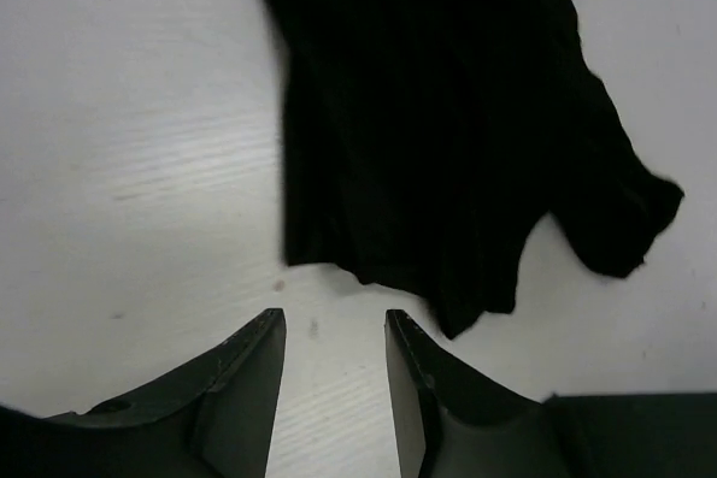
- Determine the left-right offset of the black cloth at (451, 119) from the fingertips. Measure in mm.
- I'd say 59 mm to the right.
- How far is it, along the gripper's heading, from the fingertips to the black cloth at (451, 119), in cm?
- Roughly 13.3 cm ahead of the tips.
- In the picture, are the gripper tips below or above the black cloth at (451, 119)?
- The gripper tips appear below the black cloth at (451, 119) in the picture.
